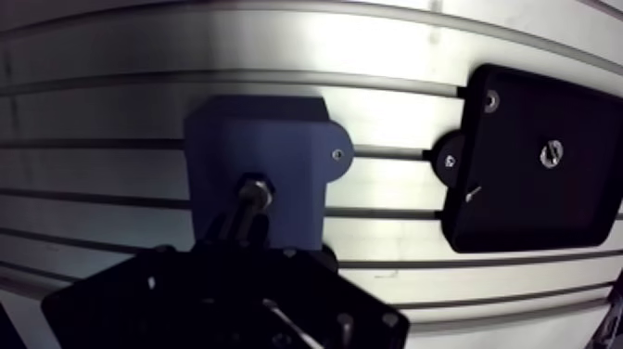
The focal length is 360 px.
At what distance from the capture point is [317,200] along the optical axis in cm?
18.9

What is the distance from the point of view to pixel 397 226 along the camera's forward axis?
278mm

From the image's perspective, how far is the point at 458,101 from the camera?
23.6 cm

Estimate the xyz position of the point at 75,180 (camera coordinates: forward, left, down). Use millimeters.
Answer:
(260, 201, -3)

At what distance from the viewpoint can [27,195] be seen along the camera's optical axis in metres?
0.27

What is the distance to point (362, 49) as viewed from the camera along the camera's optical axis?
0.22 meters

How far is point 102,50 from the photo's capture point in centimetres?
21.7

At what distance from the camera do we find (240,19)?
213 millimetres

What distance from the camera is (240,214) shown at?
0.527 ft

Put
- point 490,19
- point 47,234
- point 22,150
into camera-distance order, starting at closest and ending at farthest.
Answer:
1. point 490,19
2. point 22,150
3. point 47,234

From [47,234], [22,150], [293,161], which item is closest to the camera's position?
[293,161]

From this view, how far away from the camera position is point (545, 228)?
0.28 meters

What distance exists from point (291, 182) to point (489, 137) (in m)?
0.16

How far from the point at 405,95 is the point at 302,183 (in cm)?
10.6

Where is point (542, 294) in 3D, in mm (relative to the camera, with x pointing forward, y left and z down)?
(321, -263, 124)

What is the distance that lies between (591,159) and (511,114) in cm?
11.2

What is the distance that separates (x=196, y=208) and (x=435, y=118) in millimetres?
173

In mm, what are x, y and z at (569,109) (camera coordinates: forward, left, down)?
(233, -219, -63)

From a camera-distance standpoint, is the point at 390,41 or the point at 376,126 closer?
the point at 390,41

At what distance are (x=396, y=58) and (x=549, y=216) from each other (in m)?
0.21

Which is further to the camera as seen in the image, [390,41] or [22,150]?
[22,150]

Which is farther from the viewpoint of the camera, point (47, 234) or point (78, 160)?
point (47, 234)

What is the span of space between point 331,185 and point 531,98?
0.568ft
